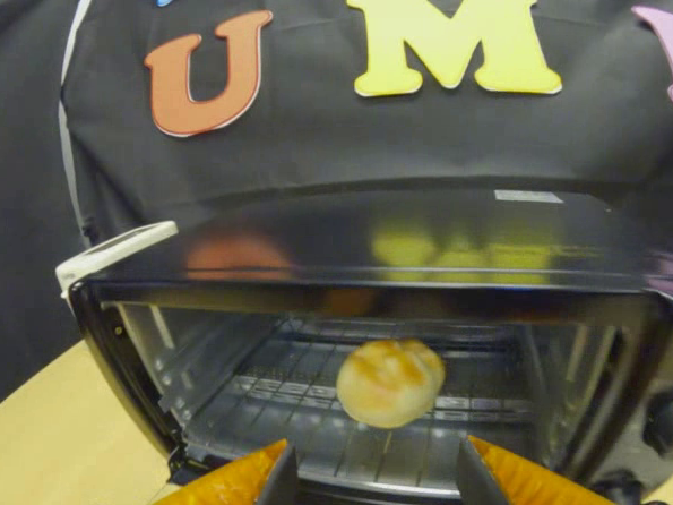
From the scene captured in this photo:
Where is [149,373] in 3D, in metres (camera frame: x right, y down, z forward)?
(-0.125, 0.084, 0.207)

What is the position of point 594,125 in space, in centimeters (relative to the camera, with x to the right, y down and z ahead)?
(42.6, -27.2, 47.8)

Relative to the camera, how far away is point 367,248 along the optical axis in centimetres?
15.9

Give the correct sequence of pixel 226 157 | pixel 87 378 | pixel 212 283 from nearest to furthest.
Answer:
pixel 212 283, pixel 87 378, pixel 226 157

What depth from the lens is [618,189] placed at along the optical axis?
1.597ft

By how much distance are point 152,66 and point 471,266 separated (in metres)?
0.938

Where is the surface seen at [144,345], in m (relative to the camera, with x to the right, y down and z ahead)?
(-0.124, 0.062, 0.203)

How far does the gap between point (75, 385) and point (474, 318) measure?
527 millimetres

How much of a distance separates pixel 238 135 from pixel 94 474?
2.210 ft

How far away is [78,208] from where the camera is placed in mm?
830

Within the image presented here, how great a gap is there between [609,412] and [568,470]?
0.054 m

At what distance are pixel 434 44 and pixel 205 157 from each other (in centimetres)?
51.1

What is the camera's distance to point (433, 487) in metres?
0.178

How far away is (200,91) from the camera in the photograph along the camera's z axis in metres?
0.683

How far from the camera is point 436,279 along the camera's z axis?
11.5 cm

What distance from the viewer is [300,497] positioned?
0.191 m

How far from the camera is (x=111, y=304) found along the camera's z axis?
7.20 inches

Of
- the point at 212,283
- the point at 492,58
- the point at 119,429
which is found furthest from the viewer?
the point at 492,58

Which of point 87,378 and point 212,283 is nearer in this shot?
point 212,283

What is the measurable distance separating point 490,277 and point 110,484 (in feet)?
1.175

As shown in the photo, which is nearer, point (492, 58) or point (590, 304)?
point (590, 304)

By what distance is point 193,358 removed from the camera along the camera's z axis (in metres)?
0.247

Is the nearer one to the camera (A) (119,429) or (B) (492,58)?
(A) (119,429)
